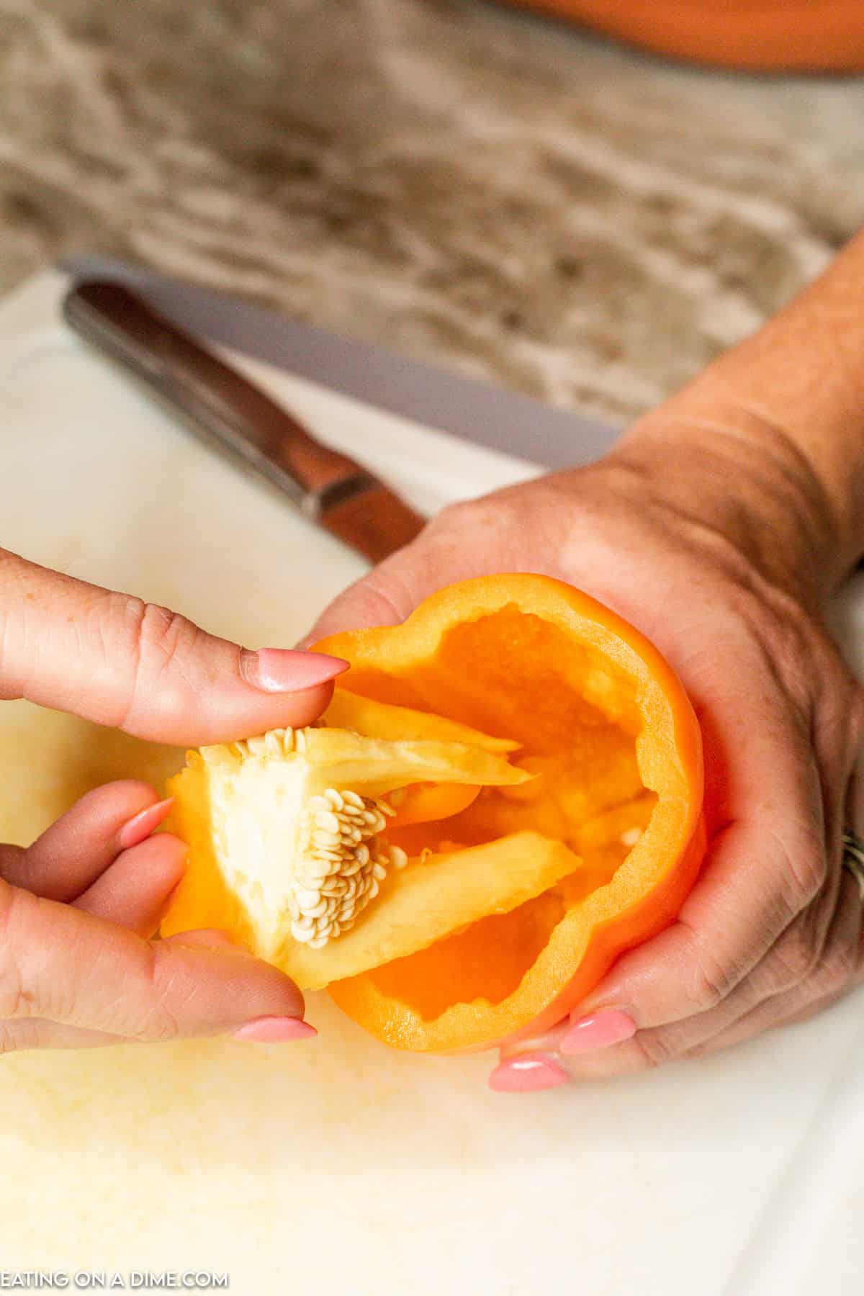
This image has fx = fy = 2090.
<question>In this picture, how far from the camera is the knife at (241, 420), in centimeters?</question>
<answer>48.8</answer>
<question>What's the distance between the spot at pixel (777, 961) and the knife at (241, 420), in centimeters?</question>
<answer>18.8</answer>
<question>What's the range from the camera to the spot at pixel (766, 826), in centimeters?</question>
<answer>36.7</answer>
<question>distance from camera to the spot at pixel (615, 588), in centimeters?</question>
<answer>40.5</answer>
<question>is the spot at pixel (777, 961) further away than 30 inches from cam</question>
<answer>No</answer>
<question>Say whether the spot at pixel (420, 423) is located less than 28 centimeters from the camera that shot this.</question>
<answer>No</answer>
